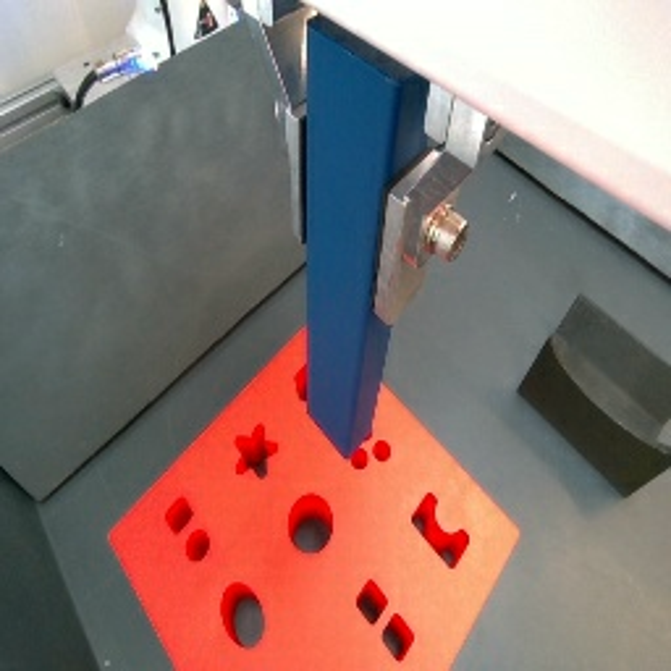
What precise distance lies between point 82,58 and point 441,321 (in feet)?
2.23

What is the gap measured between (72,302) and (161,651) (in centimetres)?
23.7

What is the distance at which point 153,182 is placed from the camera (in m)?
0.40

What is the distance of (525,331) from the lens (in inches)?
18.05

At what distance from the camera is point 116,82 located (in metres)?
0.59

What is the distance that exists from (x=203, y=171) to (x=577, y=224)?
0.47 m

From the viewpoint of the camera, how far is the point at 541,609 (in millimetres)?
338

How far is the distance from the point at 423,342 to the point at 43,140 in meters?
0.39

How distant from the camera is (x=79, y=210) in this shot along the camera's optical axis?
0.37 m

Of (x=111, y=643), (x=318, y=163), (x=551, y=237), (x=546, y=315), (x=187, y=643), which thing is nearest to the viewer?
(x=318, y=163)

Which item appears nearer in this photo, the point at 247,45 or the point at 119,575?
the point at 119,575

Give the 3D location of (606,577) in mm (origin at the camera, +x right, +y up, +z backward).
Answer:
(240, -154, -349)

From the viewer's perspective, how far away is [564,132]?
65 mm

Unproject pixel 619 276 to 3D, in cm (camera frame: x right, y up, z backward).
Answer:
(35.5, 5.6, -49.4)

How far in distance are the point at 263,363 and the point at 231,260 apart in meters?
0.09

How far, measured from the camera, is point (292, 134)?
0.453 feet

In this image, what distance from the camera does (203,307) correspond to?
0.43 m

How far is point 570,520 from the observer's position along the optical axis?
37.0cm

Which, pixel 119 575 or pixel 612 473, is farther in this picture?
pixel 612 473

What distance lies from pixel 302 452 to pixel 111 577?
0.18m

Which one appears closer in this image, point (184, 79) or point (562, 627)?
point (562, 627)

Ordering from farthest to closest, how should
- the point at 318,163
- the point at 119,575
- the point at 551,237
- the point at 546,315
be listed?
the point at 551,237, the point at 546,315, the point at 119,575, the point at 318,163

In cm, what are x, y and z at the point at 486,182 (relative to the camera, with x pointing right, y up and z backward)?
(21.9, 16.2, -56.6)
